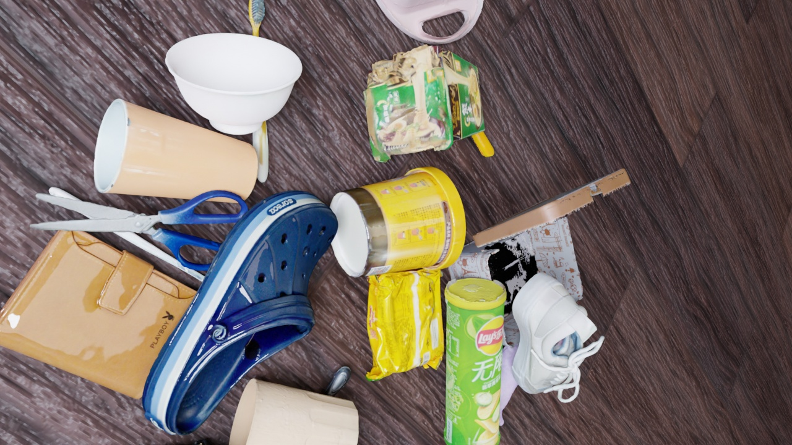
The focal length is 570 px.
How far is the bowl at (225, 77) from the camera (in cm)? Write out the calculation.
Opposite edges: (166, 66), (302, 66)
Real size across the view ≈ 12.7 cm
Size in the image = 302 - 166 = 136 px
Depth = focal length * real size / size in the image = 570 * 12.7 / 136 = 53.2 cm
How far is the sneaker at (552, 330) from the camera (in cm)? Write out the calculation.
Opposite edges: (557, 280), (558, 399)
Real size across the view ≈ 14.4 cm
Size in the image = sqrt((558 - 557)^2 + (399 - 280)^2) = 119 px
Depth = focal length * real size / size in the image = 570 * 14.4 / 119 = 69.0 cm
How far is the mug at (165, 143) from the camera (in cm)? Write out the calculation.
Opposite edges: (95, 146), (257, 161)
Real size across the view ≈ 14.5 cm
Size in the image = sqrt((257 - 95)^2 + (161 - 146)^2) = 163 px
Depth = focal length * real size / size in the image = 570 * 14.5 / 163 = 50.7 cm
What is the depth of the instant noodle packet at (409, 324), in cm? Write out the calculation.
Opposite edges: (404, 271), (404, 372)
Real size across the view ≈ 11.9 cm
Size in the image = 372 - 271 = 101 px
Depth = focal length * real size / size in the image = 570 * 11.9 / 101 = 67.2 cm
